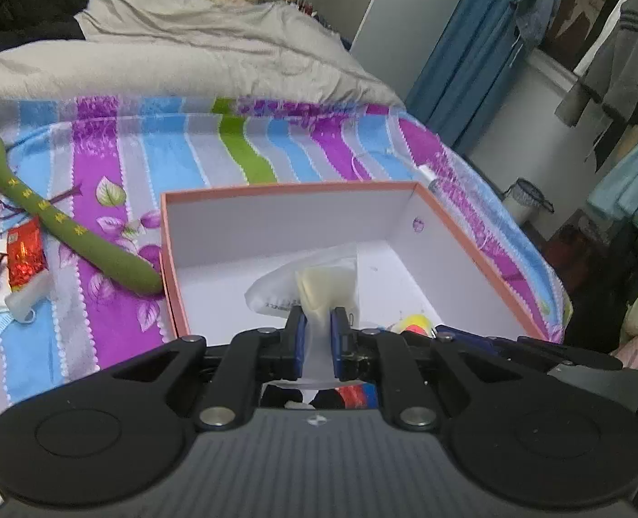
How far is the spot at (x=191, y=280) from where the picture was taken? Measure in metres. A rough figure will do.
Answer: 0.38 metres.
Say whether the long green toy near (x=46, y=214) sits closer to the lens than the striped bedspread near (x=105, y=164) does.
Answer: Yep.
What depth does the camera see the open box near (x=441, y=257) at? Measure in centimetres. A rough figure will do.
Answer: 44 centimetres.
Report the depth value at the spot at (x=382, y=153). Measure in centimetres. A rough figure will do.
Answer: 71 centimetres.
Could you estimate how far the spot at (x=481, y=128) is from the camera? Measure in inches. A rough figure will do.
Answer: 80 inches.
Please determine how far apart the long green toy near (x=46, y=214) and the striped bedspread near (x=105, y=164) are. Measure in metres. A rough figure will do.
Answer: 0.13 metres.
